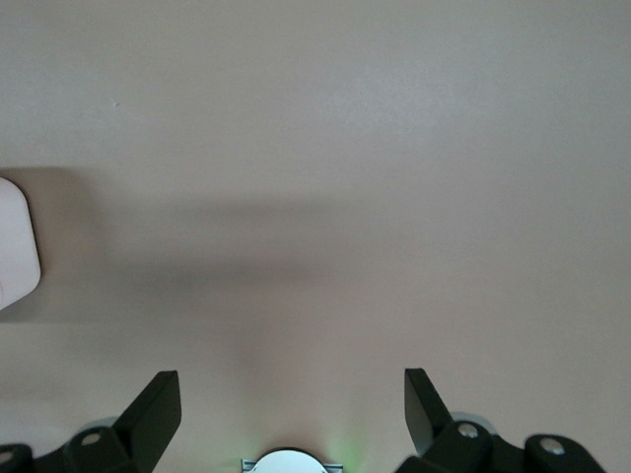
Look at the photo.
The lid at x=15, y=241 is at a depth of 55 cm.
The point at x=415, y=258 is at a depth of 59 cm.
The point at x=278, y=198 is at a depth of 58 cm.
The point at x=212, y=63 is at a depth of 54 cm.
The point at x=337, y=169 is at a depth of 56 cm.
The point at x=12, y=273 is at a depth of 55 cm.
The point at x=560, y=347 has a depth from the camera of 61 cm.
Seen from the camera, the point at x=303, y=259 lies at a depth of 60 cm.
